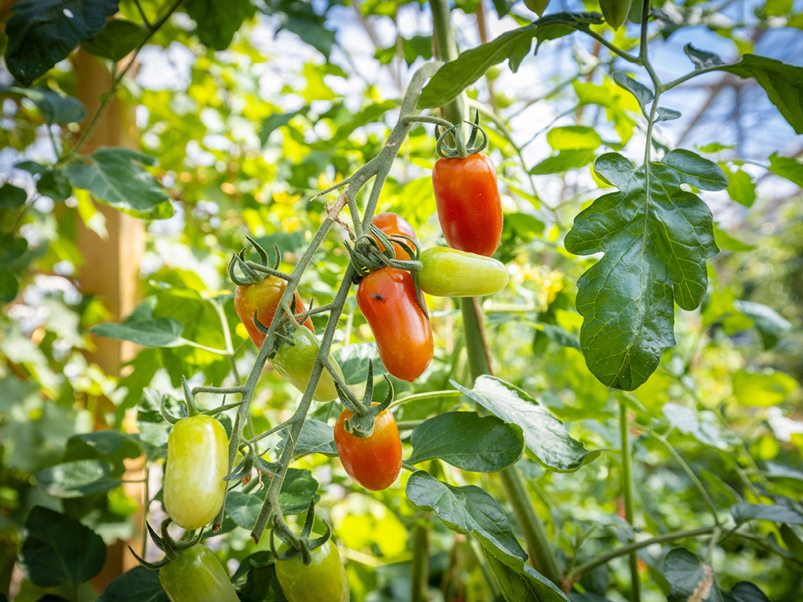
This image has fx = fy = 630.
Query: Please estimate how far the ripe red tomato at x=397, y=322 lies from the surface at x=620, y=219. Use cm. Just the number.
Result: 11.7
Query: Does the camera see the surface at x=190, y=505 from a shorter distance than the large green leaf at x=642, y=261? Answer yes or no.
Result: yes
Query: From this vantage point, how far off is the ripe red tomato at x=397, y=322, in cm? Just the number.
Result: 25.8
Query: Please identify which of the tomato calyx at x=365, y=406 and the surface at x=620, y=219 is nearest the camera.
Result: tomato calyx at x=365, y=406
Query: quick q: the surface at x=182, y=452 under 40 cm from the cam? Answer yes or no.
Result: yes
